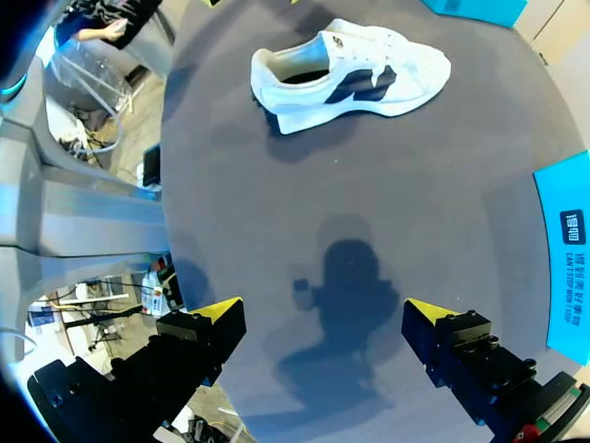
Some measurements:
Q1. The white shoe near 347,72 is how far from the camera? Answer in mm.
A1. Around 200 mm.

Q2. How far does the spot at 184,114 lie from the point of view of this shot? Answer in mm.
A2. Looks like 358 mm.

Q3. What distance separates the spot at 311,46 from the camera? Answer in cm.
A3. About 21.5 cm.

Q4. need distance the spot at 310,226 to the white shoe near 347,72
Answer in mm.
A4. The distance is about 196 mm.

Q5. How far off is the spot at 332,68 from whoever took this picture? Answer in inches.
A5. It's roughly 7.7 in from the lens.

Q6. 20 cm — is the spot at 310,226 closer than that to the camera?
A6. no

